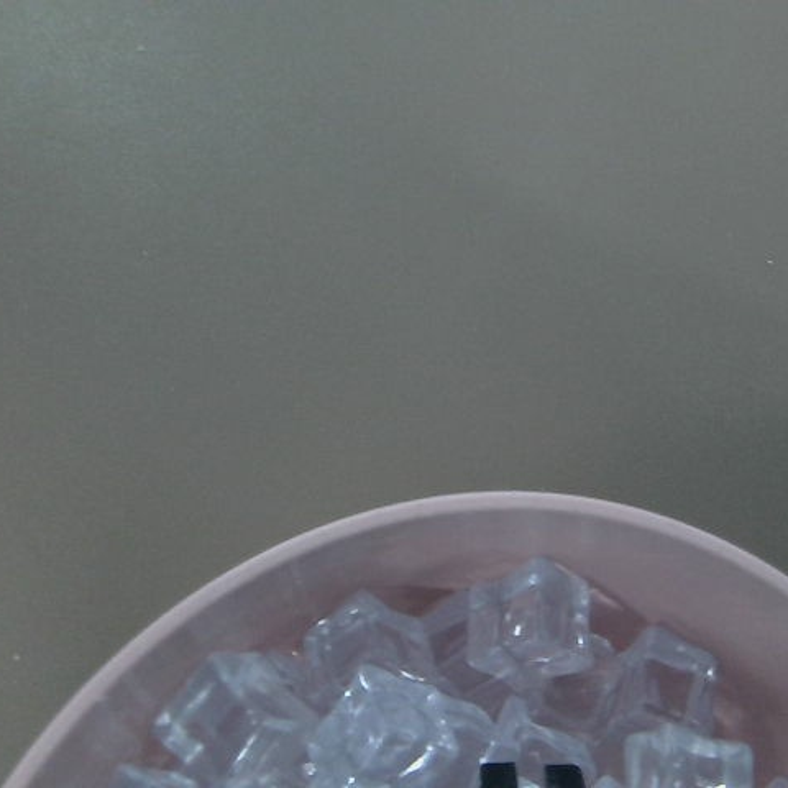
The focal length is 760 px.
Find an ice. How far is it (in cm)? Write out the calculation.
Pixel: (670, 755)
Opposite edges: (626, 755), (751, 755)
Span in the image = 751 − 626 = 125 px
Actual span ≈ 2.8 cm
Distance from the camera = focal length × actual span / span in the image = 760 × 2.8 / 125 = 17.0 cm
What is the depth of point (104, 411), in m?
0.24
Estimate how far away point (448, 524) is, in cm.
19.5
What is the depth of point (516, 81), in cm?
28.9
